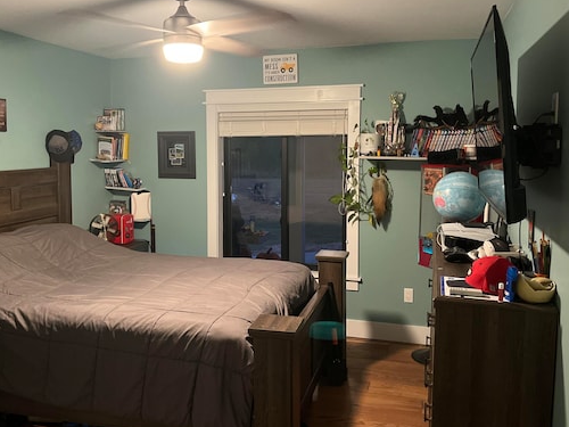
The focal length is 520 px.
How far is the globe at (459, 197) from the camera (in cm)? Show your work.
Edges: (432, 199), (486, 199)
Physical size ≈ 31.2 cm
Size in pixels = 486 - 432 = 54 px
Depth = focal length · physical size / size in pixels = 520 · 31.2 / 54 = 300.4 cm
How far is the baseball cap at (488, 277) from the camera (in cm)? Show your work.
Edges: (500, 256), (483, 293)
Physical size ≈ 14.8 cm
Size in pixels = √((500 - 483)² + (293 - 256)²) = 41 px
Depth = focal length · physical size / size in pixels = 520 · 14.8 / 41 = 187.7 cm
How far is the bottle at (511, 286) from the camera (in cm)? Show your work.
Edges: (512, 265), (509, 302)
Physical size ≈ 13.0 cm
Size in pixels = √((512 - 509)² + (302 - 265)²) = 37 px
Depth = focal length · physical size / size in pixels = 520 · 13.0 / 37 = 182.7 cm
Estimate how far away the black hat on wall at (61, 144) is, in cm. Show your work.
Edges: (45, 145), (82, 145)
Physical size ≈ 29.8 cm
Size in pixels = 82 - 45 = 37 px
Depth = focal length · physical size / size in pixels = 520 · 29.8 / 37 = 418.8 cm
